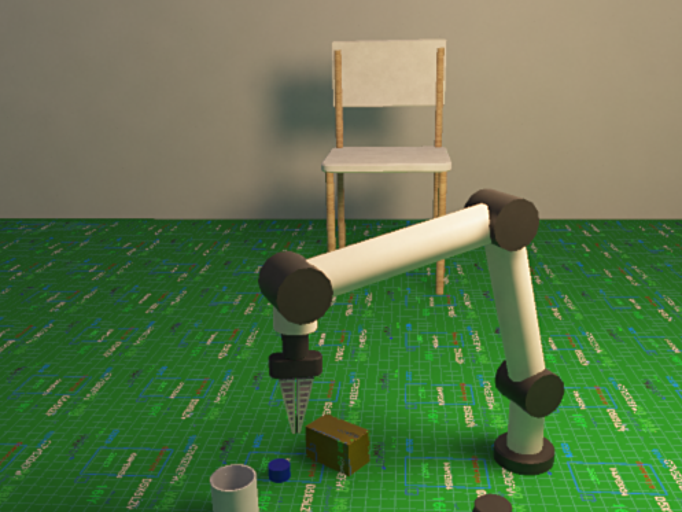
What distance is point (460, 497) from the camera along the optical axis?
4.290 feet

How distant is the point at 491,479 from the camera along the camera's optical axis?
1360 mm

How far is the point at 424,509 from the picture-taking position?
127.4 cm

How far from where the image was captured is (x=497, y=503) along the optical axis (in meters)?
1.125

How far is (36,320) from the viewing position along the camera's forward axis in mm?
2253

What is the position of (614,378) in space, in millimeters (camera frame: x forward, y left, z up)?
(1771, -712, -318)

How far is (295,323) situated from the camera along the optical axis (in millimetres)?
1078

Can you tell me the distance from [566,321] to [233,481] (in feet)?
4.187

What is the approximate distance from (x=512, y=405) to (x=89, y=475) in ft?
2.892

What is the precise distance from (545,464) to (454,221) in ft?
1.834

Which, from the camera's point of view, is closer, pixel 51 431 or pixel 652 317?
pixel 51 431

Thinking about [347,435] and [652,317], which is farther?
[652,317]

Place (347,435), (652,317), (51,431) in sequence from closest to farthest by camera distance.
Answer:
(347,435) < (51,431) < (652,317)

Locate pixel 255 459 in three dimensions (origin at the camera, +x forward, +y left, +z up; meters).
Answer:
(1.450, 0.182, -0.434)

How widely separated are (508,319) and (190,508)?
705mm

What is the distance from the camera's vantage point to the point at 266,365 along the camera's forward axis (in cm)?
188.7

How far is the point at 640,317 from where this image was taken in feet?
7.096

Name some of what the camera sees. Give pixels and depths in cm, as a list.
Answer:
- cap [279,470]: 136.1 cm
- mug [235,504]: 119.7 cm
- box [338,444]: 137.7 cm
